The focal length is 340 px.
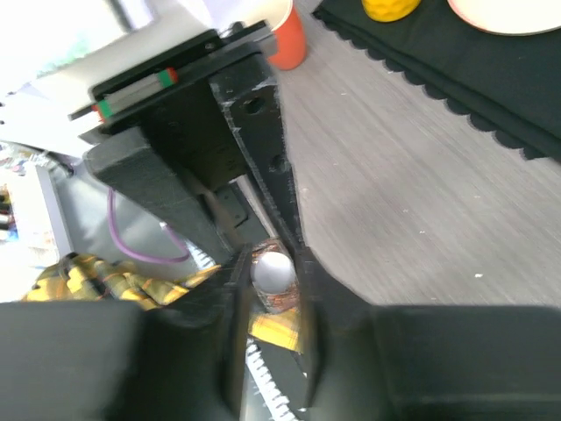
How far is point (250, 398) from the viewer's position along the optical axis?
1.558ft

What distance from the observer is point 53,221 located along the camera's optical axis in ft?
2.194

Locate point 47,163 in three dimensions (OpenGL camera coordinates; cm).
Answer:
(-50.6, 10.1, -73.5)

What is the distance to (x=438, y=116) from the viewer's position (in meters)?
0.458

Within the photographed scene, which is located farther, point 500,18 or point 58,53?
point 500,18

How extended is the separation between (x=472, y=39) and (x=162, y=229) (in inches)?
21.64

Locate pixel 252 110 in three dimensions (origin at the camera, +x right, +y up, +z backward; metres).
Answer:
(-0.010, 0.035, -0.121)

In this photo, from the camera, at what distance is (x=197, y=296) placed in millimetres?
85

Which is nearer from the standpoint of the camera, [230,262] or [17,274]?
[230,262]

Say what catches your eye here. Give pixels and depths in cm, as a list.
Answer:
- cap (273, 270): 12.5 cm
- orange cup (285, 35): 48.6 cm

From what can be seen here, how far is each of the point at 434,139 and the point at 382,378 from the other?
0.479m

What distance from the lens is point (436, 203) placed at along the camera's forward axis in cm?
43.6

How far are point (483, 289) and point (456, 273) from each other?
0.109ft

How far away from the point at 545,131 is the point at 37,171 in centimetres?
89.2

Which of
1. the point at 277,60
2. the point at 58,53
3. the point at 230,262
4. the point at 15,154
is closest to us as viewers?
the point at 58,53

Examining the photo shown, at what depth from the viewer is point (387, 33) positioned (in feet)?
1.650

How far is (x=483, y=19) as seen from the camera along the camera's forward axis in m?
0.449

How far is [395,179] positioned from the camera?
1.515 ft
